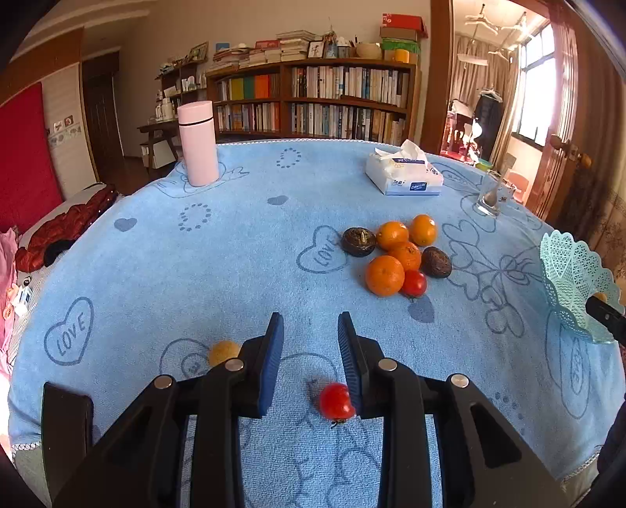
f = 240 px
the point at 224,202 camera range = 341 millimetres.
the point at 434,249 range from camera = 253 millimetres.
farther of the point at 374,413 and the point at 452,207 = The point at 452,207.
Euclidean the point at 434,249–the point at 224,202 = 297 millimetres.
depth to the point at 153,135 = 2141 millimetres.
